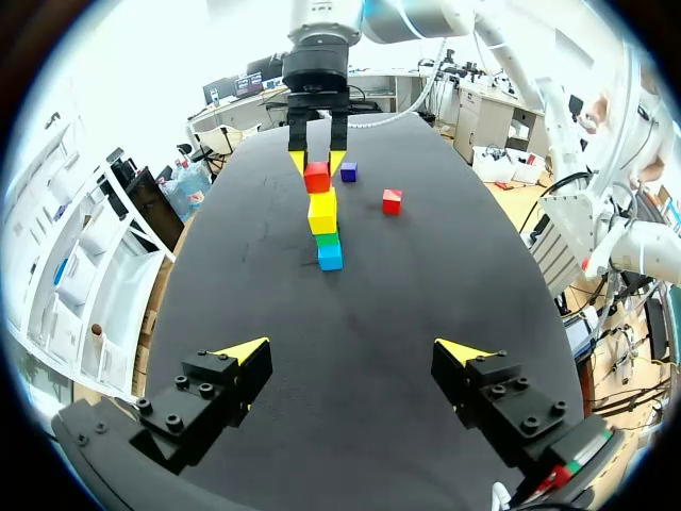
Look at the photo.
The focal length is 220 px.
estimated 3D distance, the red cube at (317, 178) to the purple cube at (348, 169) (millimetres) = 181
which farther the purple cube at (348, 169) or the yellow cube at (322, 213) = purple cube
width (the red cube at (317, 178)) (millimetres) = 34
